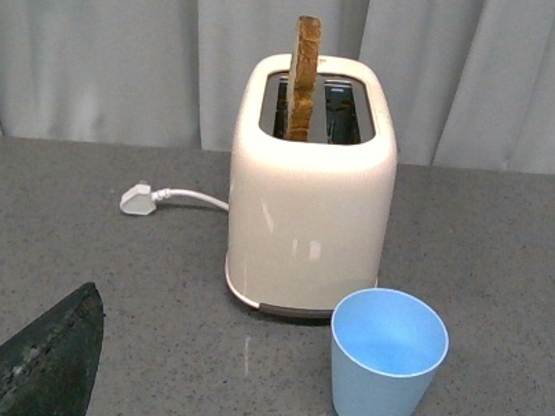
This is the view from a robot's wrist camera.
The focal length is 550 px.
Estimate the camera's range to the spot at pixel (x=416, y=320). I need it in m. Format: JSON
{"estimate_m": 0.393}
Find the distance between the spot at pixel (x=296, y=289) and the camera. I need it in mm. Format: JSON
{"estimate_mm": 450}
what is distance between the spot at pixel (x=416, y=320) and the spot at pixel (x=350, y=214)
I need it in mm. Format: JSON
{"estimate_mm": 90}
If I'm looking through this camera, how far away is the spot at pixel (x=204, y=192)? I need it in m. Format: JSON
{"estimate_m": 0.643}
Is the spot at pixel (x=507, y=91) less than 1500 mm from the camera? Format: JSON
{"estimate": true}
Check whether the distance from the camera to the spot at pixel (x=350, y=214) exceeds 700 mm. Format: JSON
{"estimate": false}
